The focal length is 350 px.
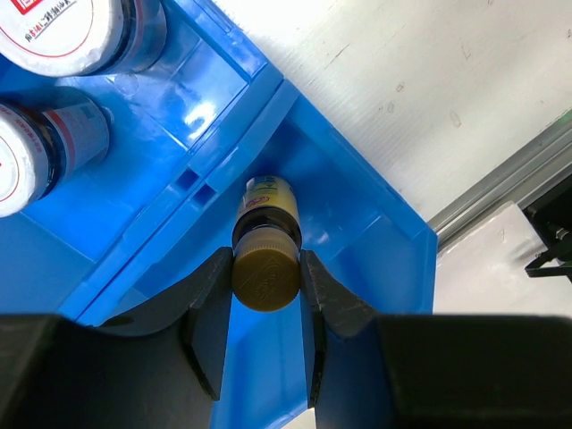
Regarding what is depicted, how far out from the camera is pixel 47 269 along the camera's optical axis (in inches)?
10.45

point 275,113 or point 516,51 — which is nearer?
point 275,113

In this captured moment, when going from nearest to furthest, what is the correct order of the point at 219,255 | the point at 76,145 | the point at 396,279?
the point at 219,255 < the point at 76,145 < the point at 396,279

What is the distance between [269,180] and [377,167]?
0.327ft

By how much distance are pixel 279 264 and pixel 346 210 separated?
0.172 meters

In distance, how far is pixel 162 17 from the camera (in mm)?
221

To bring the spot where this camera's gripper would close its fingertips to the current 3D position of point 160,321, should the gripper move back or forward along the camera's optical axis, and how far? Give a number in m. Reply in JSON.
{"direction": "back", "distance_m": 0.076}

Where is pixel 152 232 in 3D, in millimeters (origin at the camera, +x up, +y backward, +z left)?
(-8, -177, 64)

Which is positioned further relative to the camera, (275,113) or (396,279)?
(396,279)

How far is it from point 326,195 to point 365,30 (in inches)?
4.83

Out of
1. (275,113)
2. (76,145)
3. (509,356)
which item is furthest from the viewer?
(76,145)

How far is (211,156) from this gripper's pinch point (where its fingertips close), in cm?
5.4

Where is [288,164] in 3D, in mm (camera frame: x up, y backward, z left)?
(41, -275, -7)

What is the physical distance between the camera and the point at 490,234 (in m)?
0.307

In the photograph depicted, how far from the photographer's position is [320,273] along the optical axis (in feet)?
0.365

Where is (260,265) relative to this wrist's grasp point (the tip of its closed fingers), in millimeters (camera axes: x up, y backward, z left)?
(-1, 16, 2)

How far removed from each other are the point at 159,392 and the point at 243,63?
0.180m

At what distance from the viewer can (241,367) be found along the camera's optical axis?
30.9 cm

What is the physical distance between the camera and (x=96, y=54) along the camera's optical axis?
15.6 centimetres

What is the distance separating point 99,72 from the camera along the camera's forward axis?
0.176 m

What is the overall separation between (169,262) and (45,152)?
5.82 inches

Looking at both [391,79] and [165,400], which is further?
[391,79]

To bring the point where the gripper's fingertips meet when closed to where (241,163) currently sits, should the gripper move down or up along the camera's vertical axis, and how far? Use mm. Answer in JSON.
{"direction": "up", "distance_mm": 42}

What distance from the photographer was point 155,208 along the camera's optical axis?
17.2cm

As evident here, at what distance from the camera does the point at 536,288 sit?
0.333 metres

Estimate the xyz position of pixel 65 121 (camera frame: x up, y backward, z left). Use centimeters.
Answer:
(5.7, -20.5, 12.6)

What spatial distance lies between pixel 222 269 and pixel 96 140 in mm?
175
